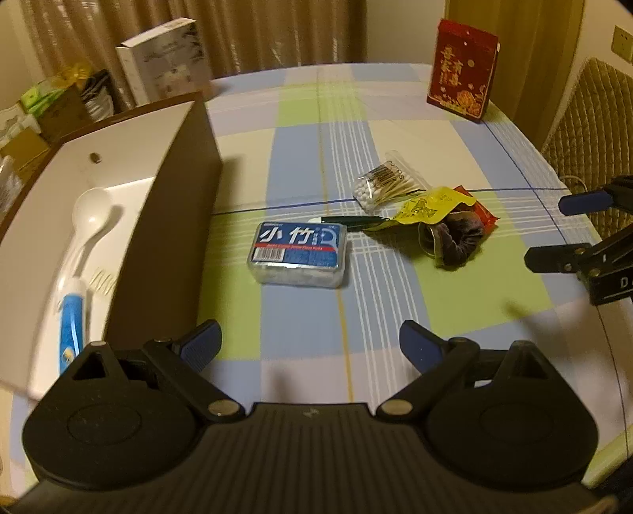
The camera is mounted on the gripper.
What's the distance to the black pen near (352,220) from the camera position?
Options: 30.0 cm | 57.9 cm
30.0 cm
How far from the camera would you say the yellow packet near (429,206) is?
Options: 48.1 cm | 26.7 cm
26.7 cm
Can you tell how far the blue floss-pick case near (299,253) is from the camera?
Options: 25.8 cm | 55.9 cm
25.8 cm
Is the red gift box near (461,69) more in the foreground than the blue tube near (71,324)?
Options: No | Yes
No
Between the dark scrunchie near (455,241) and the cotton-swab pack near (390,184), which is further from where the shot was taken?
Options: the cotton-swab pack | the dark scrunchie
the cotton-swab pack
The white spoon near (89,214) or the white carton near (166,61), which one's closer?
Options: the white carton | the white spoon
the white spoon
